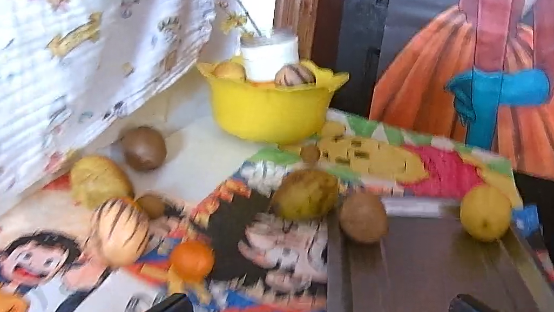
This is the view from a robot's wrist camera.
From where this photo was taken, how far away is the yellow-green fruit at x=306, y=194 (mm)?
around 373 millimetres
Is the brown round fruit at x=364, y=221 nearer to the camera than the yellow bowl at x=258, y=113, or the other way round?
the brown round fruit
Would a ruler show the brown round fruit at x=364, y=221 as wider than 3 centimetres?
yes
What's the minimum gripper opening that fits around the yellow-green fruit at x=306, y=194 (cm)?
around 6 centimetres
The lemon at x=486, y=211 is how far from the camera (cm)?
around 37 centimetres
